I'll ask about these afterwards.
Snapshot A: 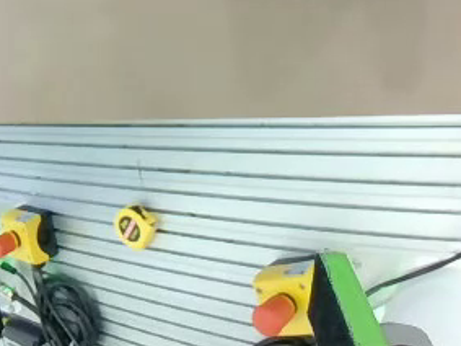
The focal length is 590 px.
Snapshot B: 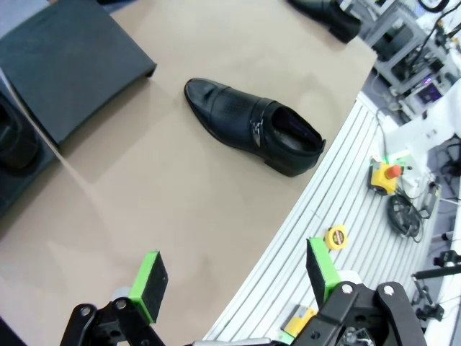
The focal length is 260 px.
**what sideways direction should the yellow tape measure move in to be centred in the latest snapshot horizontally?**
Left

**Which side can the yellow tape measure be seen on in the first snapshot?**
Left

